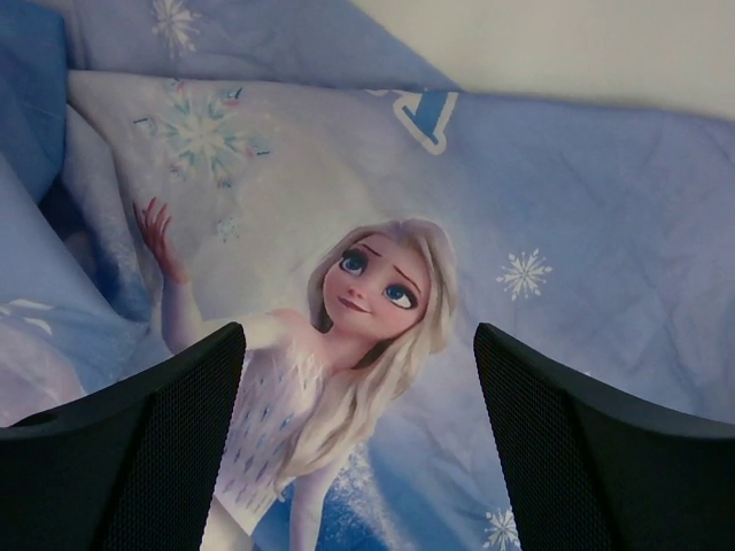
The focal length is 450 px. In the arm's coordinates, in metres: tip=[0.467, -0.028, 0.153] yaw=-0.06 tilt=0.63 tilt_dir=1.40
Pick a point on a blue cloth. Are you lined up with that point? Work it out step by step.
Blue cloth: pixel (31, 31)
Where the gripper would land if lowered vertically: (343, 256)
Error right in the image ≈ -0.152 m
Error up in the image ≈ 0.118 m
Image right, in the arm's axes = (cos(yaw), sin(yaw)) = (cos(-0.06), sin(-0.06)) = (0.998, -0.060)
Image up, in the arm's axes = (-sin(yaw), cos(yaw)) = (0.060, 0.998)
Move = error right × image right + error up × image up = -0.152 × (0.998, -0.060) + 0.118 × (0.060, 0.998) = (-0.145, 0.127) m
Target = tip + move = (0.467, -0.028) + (-0.145, 0.127) = (0.322, 0.099) m
Length of the move = √((-0.145)² + 0.127²) = 0.193 m
Lined up (within 0.02 m)? 0.193 ≥ 0.02, so no
